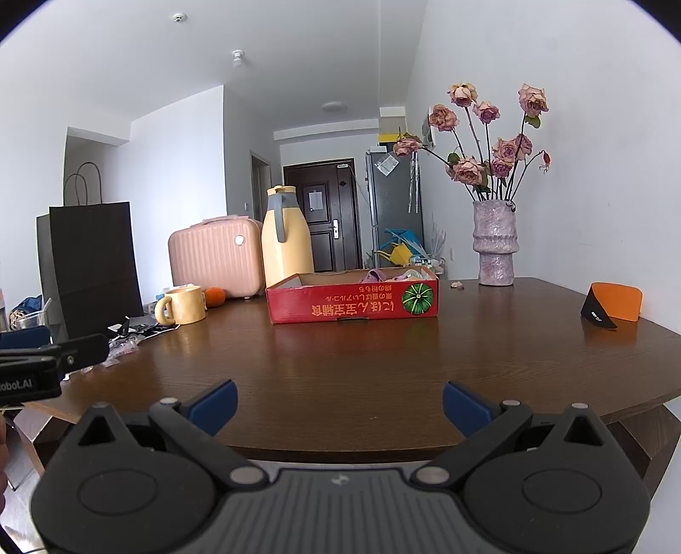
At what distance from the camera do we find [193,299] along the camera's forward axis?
2.260 ft

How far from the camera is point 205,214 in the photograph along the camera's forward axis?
2.981 meters

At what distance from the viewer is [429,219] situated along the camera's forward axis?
288.4 cm

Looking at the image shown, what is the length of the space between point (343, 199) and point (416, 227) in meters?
2.006

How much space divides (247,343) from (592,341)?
56.0 centimetres

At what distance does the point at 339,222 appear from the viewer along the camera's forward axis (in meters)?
5.065

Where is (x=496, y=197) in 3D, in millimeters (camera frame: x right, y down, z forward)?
(424, -295, 754)

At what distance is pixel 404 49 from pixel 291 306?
9.328 ft

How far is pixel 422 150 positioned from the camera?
9.142 feet

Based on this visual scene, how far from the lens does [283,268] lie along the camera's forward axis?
836 millimetres

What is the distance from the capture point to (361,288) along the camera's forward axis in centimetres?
57.5

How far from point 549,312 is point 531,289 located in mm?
242

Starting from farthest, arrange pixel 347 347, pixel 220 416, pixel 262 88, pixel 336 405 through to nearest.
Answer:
pixel 262 88 > pixel 347 347 > pixel 336 405 > pixel 220 416

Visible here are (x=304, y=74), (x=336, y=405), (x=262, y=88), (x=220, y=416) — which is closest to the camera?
(x=220, y=416)

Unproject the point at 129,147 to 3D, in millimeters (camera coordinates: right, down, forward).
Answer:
(-2596, -1946, 2867)

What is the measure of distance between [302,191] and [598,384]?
5232 millimetres

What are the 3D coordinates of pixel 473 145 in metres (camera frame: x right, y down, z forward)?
(0.691, -0.842, 1.399)

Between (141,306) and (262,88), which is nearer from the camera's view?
(141,306)

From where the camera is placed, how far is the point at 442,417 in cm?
26.5

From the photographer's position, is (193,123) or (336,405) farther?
(193,123)

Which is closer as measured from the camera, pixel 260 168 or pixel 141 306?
pixel 141 306

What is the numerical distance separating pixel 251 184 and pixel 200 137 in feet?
3.208

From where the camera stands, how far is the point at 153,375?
0.397m
